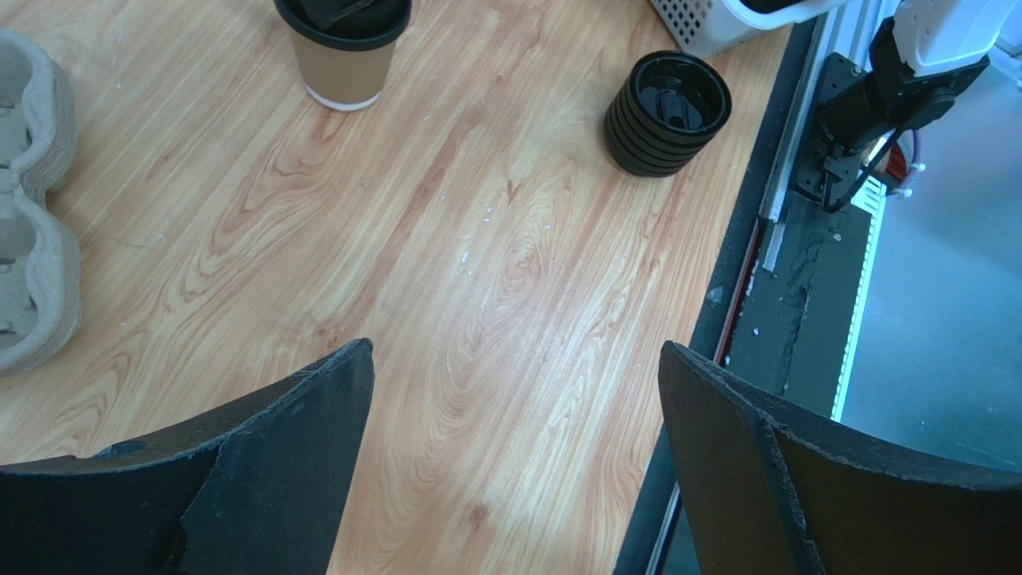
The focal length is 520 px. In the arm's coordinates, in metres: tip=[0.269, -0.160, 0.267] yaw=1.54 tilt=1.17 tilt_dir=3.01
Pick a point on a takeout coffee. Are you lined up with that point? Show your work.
Takeout coffee: pixel (343, 69)
Where the gripper would land if lowered straight down: (438, 410)
Offset right in the picture ≈ -0.085 m
Offset up in the picture ≈ 0.230 m
Picture right, in the arm's axes = (cos(yaw), sin(yaw)) = (cos(1.54), sin(1.54)) = (0.031, 1.000)
Picture up, in the arm's axes = (-sin(yaw), cos(yaw)) = (-1.000, 0.031)
Move = offset right · picture right + offset up · picture up = -0.085 · (0.031, 1.000) + 0.230 · (-1.000, 0.031) = (-0.233, -0.078) m
New position = tip + move = (0.269, -0.160) + (-0.233, -0.078) = (0.036, -0.238) m
Length of the move = √((-0.233)² + (-0.078)²) = 0.246 m
Lined up (within 0.02 m)? 0.246 ≥ 0.02, so no
